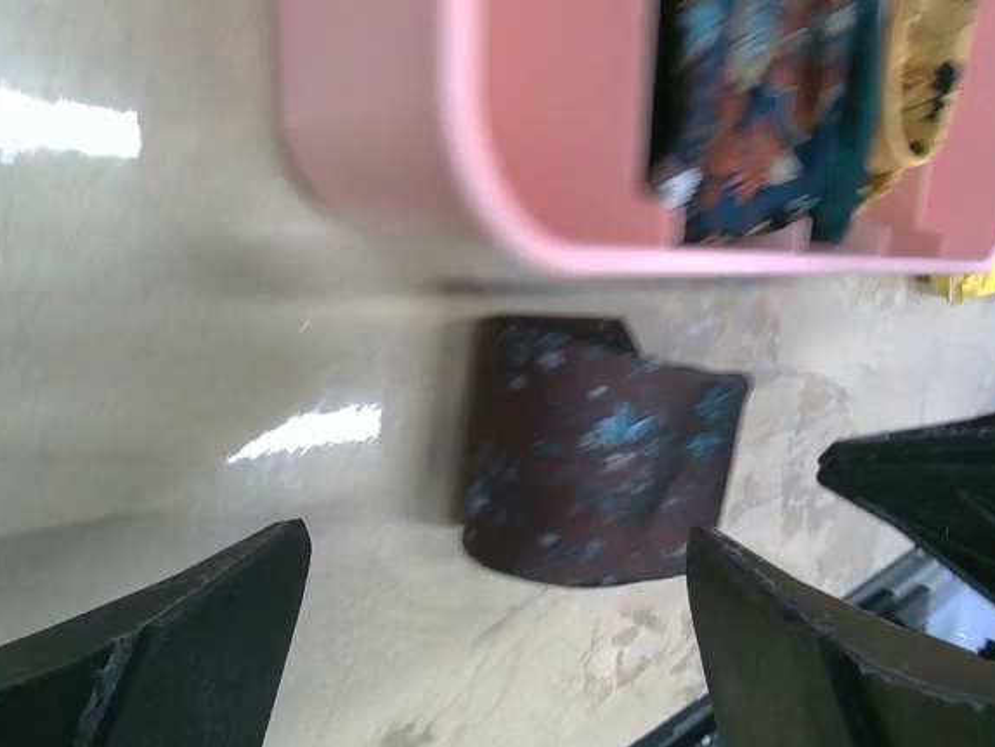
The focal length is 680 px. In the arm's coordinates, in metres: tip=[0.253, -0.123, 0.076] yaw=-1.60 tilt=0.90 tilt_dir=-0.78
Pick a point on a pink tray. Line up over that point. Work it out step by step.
Pink tray: pixel (522, 142)
Spot straight below the gripper: (352, 465)
Error right in the image ~ 0.033 m
Error up in the image ~ 0.088 m
Image right, in the arm's axes = (cos(yaw), sin(yaw)) = (cos(-1.60), sin(-1.60)) = (-0.029, -1.000)
Image up, in the arm's axes = (-sin(yaw), cos(yaw)) = (1.000, -0.029)
Move = error right * image right + error up * image up = 0.033 * (-0.029, -1.000) + 0.088 * (1.000, -0.029) = (0.087, -0.036) m
Goal = tip + move = (0.253, -0.123) + (0.087, -0.036) = (0.340, -0.159) m
Length of the move = sqrt(0.087**2 + (-0.036)**2) = 0.094 m
Lined up already (within 0.02 m)? 0.094 >= 0.02, so no
